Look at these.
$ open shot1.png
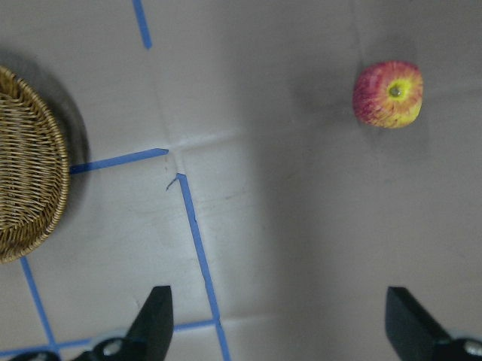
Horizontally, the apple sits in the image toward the right.
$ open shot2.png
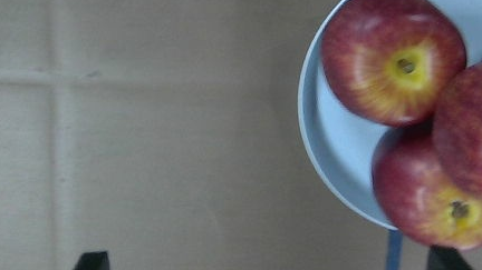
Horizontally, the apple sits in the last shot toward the right.
